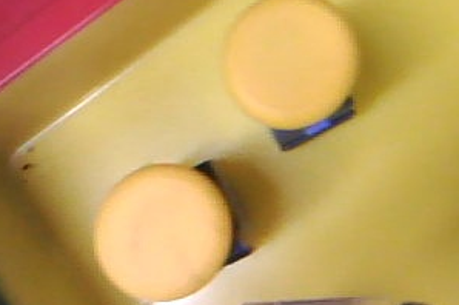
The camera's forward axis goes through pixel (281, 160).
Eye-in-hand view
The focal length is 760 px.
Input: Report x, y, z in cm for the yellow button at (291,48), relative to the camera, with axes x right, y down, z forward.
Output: 0.3, -3.1, 20.9
